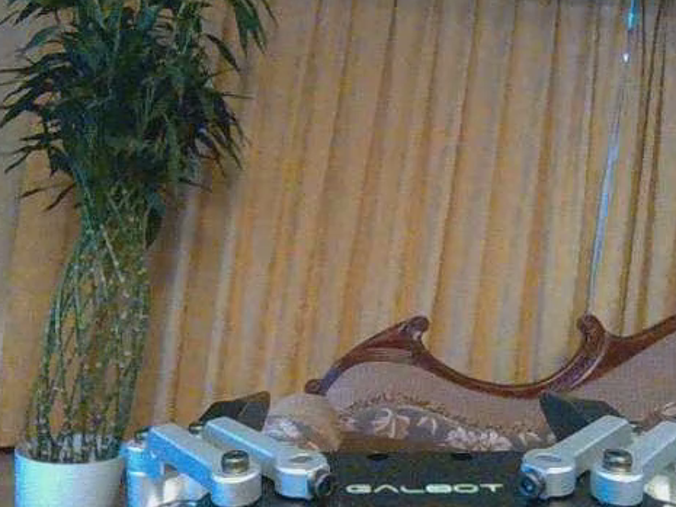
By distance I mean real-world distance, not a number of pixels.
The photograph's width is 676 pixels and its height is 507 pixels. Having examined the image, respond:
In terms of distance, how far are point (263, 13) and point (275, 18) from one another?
2.04 inches

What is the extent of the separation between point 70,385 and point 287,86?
1459 millimetres

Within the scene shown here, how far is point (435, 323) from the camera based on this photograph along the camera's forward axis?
2.368 meters

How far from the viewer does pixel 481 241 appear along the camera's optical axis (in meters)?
2.373

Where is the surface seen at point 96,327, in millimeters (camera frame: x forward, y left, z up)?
(1968, 807, -250)

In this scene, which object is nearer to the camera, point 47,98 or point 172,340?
point 47,98

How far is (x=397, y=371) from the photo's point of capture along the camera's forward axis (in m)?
1.829

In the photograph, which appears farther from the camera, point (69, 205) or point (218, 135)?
point (69, 205)

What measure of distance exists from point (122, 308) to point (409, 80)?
1469 millimetres

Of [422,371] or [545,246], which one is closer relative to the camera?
[422,371]

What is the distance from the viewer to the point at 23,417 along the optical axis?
2481 millimetres

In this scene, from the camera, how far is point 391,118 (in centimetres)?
244.9

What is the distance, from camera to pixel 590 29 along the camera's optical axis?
2366 millimetres

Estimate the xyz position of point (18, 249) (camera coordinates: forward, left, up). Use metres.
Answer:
(2.584, 1.391, 0.018)

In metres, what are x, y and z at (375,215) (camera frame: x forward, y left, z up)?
(2.433, -0.164, 0.160)

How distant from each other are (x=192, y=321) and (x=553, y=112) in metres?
1.777

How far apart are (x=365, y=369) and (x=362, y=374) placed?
18 millimetres

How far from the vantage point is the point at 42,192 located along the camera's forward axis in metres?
2.590

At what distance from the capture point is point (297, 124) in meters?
2.497

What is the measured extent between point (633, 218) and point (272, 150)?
1.550 meters

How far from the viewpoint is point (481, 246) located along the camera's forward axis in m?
2.373
